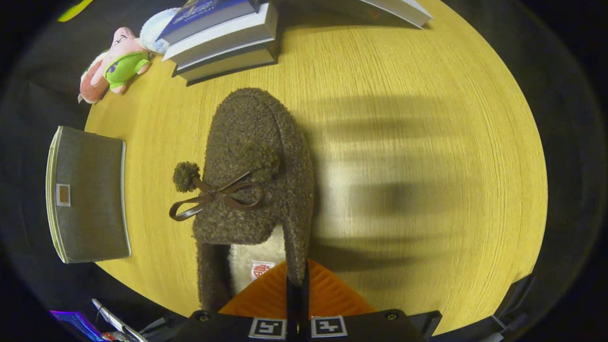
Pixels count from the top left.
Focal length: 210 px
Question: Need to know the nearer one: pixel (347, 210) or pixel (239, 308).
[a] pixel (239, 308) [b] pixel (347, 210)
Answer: [a] pixel (239, 308)

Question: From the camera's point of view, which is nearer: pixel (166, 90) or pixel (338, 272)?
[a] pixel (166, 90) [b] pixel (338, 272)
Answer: [b] pixel (338, 272)

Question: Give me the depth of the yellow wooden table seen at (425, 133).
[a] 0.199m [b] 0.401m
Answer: [a] 0.199m

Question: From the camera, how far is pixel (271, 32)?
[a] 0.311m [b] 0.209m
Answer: [b] 0.209m

